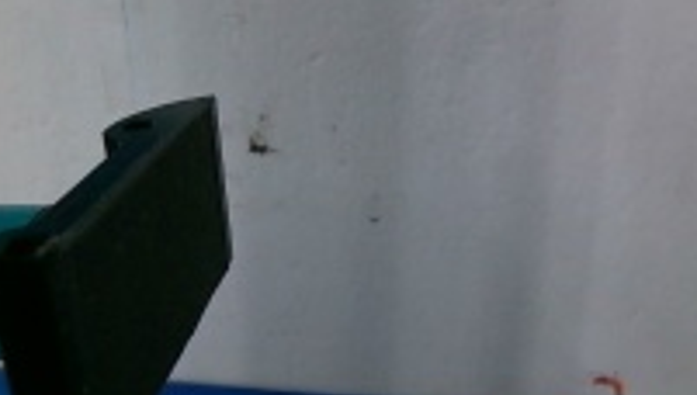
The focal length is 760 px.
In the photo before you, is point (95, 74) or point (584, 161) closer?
point (584, 161)

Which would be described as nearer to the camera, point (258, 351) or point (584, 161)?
point (584, 161)

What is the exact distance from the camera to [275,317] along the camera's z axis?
26.2 centimetres

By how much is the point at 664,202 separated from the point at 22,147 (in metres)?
0.21

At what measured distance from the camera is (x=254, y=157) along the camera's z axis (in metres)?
0.25

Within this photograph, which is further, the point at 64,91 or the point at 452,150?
the point at 64,91

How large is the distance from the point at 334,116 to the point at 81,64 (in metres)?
0.08

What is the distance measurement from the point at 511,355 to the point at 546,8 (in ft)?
0.37

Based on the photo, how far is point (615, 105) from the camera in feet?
0.70

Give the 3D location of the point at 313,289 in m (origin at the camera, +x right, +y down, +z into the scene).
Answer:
(-0.010, 0.030, 0.256)

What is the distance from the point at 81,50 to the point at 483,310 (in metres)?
0.15

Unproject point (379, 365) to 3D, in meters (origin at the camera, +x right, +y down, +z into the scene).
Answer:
(0.011, 0.056, 0.259)

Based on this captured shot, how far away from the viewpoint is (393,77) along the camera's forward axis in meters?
0.23

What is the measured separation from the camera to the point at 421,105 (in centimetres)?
22.7

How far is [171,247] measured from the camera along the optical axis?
92mm

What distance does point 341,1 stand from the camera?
8.76 inches

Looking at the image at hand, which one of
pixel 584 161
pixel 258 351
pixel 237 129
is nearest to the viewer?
pixel 584 161

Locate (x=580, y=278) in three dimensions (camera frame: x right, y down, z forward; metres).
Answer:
(0.073, 0.026, 0.232)

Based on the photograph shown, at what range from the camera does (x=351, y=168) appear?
23.9 centimetres

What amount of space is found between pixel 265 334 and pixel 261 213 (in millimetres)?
43

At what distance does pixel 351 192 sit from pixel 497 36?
6.7 centimetres

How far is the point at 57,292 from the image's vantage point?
0.07 metres

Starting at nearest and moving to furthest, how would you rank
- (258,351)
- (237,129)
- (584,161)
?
(584,161) → (237,129) → (258,351)
